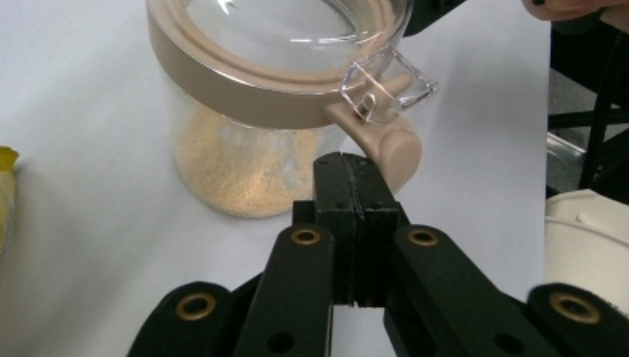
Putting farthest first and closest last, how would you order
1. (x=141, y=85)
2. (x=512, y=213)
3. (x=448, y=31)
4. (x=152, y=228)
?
(x=448, y=31)
(x=512, y=213)
(x=141, y=85)
(x=152, y=228)

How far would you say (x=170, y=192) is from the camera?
0.17 metres

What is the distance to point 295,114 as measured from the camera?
0.367 ft

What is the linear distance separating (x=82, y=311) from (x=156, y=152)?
0.254ft

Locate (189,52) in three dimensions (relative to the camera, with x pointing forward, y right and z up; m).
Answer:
(0.100, -0.036, 0.037)

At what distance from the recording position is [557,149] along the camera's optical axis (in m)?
1.27

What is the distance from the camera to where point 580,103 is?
135.1 centimetres

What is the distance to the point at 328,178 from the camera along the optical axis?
9.6 cm

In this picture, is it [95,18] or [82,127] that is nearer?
[82,127]

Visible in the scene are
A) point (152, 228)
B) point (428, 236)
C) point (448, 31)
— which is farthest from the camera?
point (448, 31)

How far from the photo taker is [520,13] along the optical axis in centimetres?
32.6

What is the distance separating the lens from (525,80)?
0.927ft

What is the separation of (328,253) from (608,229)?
0.23 metres

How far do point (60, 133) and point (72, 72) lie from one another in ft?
0.13

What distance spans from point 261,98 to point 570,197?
0.759 ft

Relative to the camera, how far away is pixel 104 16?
8.05 inches

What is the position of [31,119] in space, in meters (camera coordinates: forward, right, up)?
(0.165, -0.138, 0.029)

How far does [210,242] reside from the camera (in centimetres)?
16.2

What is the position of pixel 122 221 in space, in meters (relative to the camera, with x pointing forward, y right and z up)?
(0.155, -0.087, -0.020)

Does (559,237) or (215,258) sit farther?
(559,237)

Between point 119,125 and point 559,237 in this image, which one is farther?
point 559,237

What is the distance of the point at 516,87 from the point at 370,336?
0.23 meters

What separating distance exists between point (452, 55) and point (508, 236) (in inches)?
5.75
